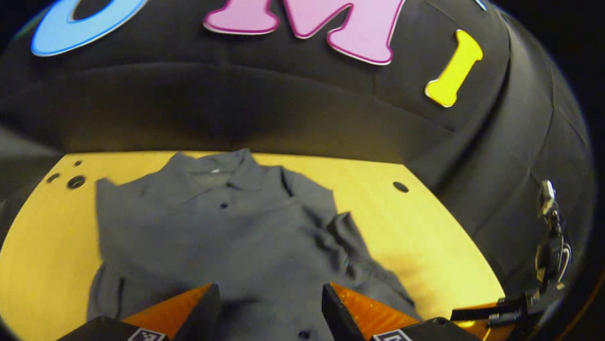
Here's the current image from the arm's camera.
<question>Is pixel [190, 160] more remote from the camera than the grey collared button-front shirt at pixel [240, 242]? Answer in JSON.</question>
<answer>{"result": true}</answer>
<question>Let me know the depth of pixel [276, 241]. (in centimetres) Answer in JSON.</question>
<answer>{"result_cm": 31}</answer>
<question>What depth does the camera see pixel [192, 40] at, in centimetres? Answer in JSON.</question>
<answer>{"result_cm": 27}</answer>
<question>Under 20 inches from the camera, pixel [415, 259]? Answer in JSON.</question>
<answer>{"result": true}</answer>
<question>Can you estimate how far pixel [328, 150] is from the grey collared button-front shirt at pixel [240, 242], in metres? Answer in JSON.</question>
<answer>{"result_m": 0.38}</answer>
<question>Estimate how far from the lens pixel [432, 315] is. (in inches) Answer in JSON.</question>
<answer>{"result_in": 9}</answer>
